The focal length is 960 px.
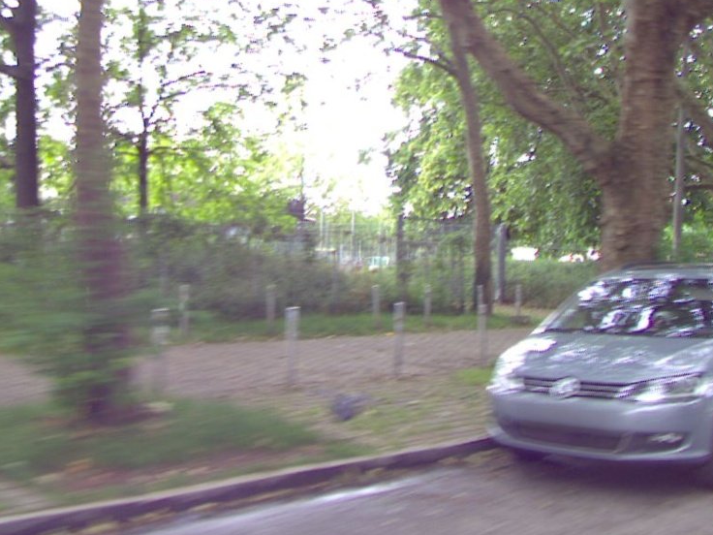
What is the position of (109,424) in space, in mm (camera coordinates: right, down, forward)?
(-1947, 1201, 7384)

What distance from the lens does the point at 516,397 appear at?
25.8ft

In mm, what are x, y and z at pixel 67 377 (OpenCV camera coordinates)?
(-2134, 785, 6880)

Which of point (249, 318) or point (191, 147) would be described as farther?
point (191, 147)

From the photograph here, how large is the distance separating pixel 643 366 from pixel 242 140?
982 inches

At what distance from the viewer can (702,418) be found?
288 inches

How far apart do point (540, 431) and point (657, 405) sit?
92 cm

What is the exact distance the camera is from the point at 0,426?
6.90 m

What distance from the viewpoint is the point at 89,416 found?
7515 mm

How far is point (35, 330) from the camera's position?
22.3 feet

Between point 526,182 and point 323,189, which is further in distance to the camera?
point 323,189

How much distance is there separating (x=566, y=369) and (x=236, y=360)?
633cm

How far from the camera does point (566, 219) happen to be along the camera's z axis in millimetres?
38014

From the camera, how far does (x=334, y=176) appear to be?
2352 inches

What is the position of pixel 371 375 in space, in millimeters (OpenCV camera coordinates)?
(155, 1319, 12409)

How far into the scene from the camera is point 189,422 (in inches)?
302

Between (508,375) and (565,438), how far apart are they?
0.66 meters

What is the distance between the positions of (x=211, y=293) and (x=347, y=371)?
7.00 metres

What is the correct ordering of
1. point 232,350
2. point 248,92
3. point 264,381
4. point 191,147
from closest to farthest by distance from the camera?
point 264,381 < point 232,350 < point 191,147 < point 248,92

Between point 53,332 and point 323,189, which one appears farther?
point 323,189

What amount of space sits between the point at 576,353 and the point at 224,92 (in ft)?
85.5

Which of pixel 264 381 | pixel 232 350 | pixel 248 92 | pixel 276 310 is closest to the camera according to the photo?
pixel 264 381

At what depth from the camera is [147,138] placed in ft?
88.4
